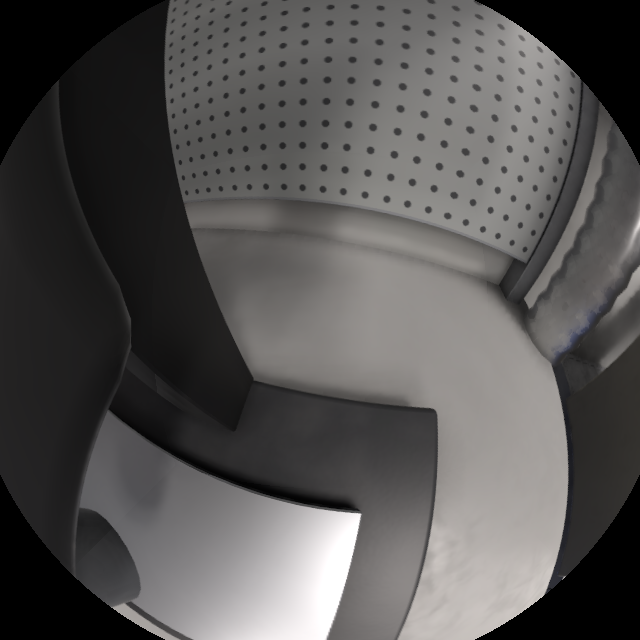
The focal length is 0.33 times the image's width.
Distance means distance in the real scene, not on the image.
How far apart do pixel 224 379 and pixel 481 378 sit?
224 millimetres

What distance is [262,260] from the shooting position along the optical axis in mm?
279

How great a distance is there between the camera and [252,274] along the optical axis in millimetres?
258

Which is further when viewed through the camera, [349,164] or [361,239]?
[361,239]

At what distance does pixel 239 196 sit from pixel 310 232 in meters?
0.13

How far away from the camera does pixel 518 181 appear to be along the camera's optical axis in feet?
0.44

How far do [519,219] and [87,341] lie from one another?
0.34 m

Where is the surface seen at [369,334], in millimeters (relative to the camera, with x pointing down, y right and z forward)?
(14, 48, 202)

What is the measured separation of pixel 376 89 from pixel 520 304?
37.2 centimetres

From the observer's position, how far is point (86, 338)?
0.035 ft

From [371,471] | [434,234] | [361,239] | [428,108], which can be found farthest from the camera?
[361,239]

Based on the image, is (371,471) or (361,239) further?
(361,239)

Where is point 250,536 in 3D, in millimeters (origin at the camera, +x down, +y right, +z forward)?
(108, -35, 63)

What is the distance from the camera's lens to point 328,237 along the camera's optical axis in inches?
12.81

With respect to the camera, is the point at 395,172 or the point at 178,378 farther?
the point at 395,172

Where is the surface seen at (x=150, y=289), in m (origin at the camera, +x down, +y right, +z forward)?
(-0.008, -0.046, 0.045)

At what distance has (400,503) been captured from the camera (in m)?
0.09

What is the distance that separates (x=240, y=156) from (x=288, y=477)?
341 millimetres

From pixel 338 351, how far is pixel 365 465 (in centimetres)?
10.4

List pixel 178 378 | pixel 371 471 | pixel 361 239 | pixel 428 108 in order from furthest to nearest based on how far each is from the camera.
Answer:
pixel 361 239 → pixel 428 108 → pixel 371 471 → pixel 178 378

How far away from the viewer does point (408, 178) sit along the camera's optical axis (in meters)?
0.19

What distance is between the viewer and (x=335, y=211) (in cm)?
28.9

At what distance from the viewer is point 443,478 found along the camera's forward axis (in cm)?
11.2
